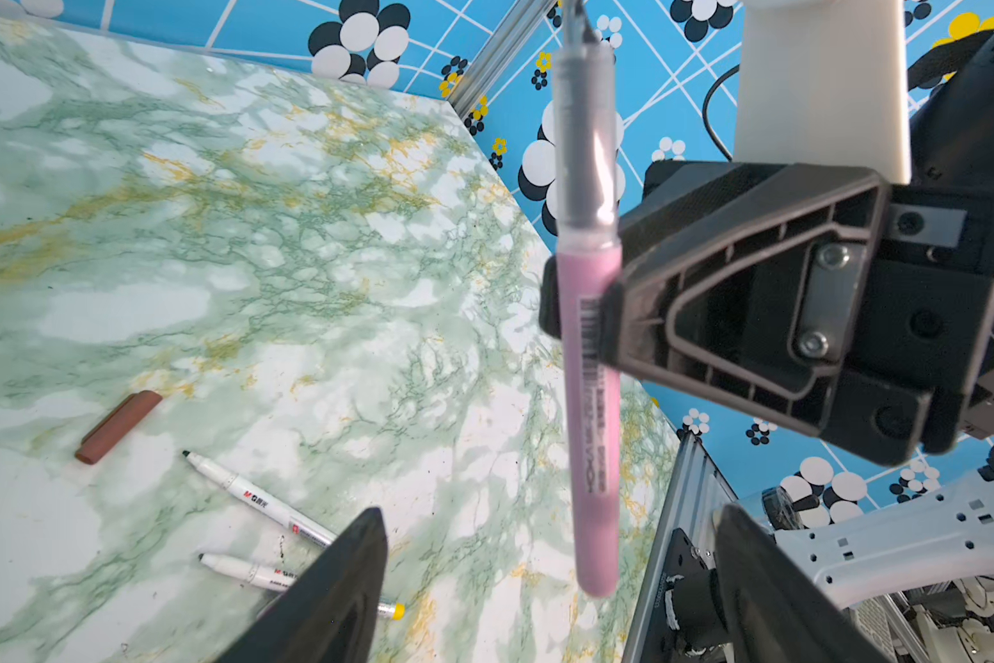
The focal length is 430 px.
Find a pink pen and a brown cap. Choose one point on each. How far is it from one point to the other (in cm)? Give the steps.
Pink pen: at (584, 77), depth ≈ 6.6 cm
Brown cap: at (136, 406), depth ≈ 25.2 cm
Gap in the image plane ≈ 26.7 cm
Depth gap = 25.2 - 6.6 = 18.6 cm
Total distance = √(gap in the image plane² + depth gap²) = √(26.7² + 18.6²) = 32.5 cm
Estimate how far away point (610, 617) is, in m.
0.43
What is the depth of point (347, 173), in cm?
49.7
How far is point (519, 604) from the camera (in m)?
0.37
